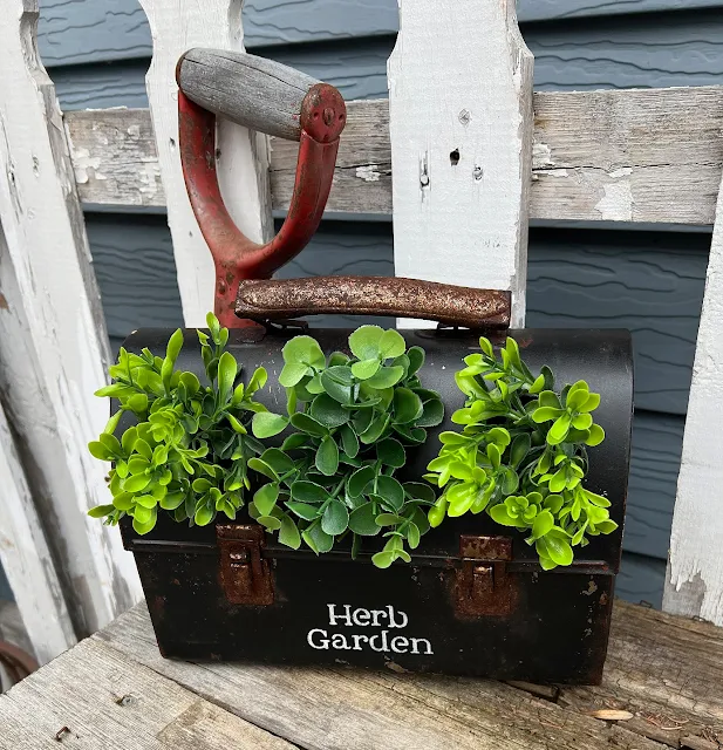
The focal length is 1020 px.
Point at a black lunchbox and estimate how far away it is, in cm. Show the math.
Pixel: (442, 578)
Edge pixels: (147, 599), (625, 504)
Apparent size = sqrt((625 - 147)^2 + (599 - 504)^2) = 487 px
Real size: about 25.0 cm
Distance = focal length * real size / apparent size = 1020 * 25.0 / 487 = 52.4 cm
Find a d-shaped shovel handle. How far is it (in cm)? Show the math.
Pixel: (267, 115)
Edge pixels: (251, 324), (253, 56)
Apparent size = sqrt((253 - 251)^2 + (324 - 56)^2) = 268 px
Real size: about 14.5 cm
Distance = focal length * real size / apparent size = 1020 * 14.5 / 268 = 55.2 cm
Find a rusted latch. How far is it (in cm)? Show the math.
Pixel: (244, 565)
Edge pixels: (232, 524), (257, 605)
Apparent size = sqrt((257 - 232)^2 + (605 - 524)^2) = 85 px
Real size: about 4.4 cm
Distance = focal length * real size / apparent size = 1020 * 4.4 / 85 = 52.8 cm
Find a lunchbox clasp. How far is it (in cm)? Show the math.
Pixel: (484, 577)
Edge pixels: (483, 615), (485, 537)
Apparent size = sqrt((485 - 483)^2 + (615 - 537)^2) = 78 px
Real size: about 3.9 cm
Distance = focal length * real size / apparent size = 1020 * 3.9 / 78 = 51.0 cm
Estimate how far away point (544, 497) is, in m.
0.461
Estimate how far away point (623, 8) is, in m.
0.663
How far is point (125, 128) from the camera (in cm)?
64.1
